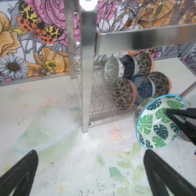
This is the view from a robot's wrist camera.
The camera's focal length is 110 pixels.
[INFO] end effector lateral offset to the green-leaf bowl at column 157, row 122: 172 mm right
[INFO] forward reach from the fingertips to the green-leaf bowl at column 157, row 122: 158 mm
